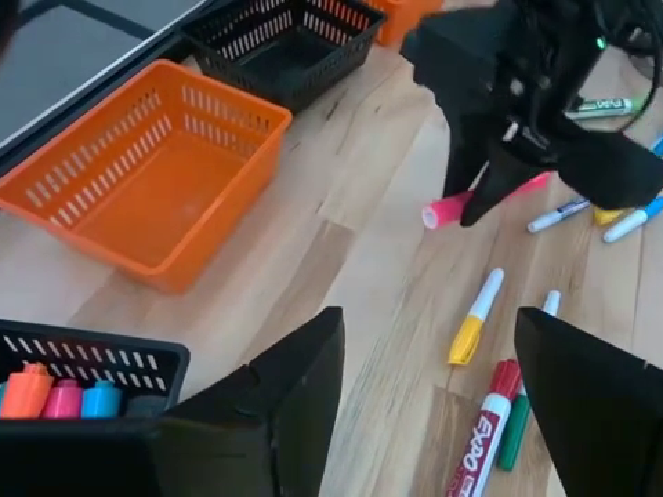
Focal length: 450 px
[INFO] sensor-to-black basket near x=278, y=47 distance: 0.45 meters
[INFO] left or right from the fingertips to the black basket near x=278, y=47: Left
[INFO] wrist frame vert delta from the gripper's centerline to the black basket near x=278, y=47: Up: 0.10 meters
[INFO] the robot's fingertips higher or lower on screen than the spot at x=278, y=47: Lower
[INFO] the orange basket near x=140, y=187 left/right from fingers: Left: 0.20 meters
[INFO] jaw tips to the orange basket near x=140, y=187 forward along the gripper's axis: 0.23 meters
